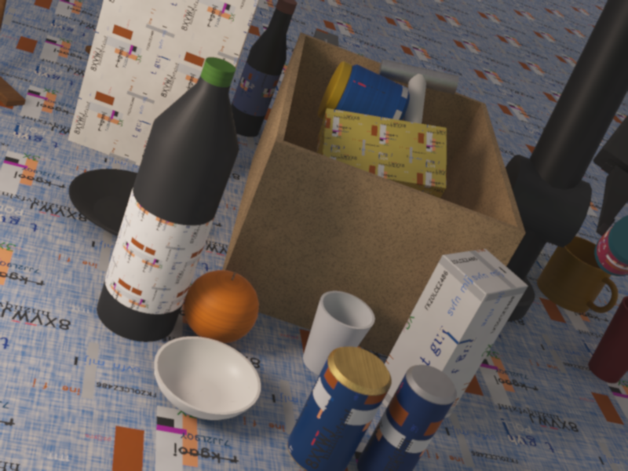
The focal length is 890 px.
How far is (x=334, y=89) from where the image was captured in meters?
1.164

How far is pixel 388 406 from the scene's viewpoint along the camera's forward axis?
0.870 metres

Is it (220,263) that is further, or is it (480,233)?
(220,263)

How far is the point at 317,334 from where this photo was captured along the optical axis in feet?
3.263

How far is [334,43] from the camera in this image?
56.41 inches

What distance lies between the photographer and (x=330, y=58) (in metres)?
1.318

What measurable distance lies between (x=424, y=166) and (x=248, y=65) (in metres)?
0.428

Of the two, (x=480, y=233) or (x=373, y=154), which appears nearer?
(x=480, y=233)

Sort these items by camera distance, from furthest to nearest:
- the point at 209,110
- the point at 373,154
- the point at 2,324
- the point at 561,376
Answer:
the point at 561,376 → the point at 373,154 → the point at 2,324 → the point at 209,110

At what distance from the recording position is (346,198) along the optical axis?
3.255 feet

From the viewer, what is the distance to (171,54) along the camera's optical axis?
1.178m

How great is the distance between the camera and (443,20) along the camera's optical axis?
8.616 ft

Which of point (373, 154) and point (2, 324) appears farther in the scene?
point (373, 154)

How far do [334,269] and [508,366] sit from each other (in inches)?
11.94

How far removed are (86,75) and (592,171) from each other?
120.7cm

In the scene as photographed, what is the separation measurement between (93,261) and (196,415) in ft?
0.889

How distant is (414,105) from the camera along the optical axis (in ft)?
3.981

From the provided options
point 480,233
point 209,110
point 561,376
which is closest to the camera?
point 209,110

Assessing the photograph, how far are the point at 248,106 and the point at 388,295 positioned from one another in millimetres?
519

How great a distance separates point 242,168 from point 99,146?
0.229 meters

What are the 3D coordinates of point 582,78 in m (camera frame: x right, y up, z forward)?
(0.350, 0.205, 1.161)

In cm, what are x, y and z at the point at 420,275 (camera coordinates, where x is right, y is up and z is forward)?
(12.4, -4.6, 103.6)

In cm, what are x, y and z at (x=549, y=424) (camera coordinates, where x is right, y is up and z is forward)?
(29.2, -23.4, 110.2)
